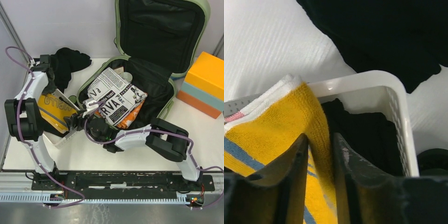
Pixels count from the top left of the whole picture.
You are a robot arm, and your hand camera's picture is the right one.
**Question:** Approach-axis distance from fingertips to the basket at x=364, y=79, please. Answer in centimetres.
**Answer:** 2.2 centimetres ahead.

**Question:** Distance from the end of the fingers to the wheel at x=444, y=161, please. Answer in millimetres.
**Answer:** My estimate: 138 millimetres.

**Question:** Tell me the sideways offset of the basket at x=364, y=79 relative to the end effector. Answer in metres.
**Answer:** 0.030 metres right, approximately.

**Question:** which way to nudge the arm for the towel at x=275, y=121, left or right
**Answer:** Left for the towel at x=275, y=121.

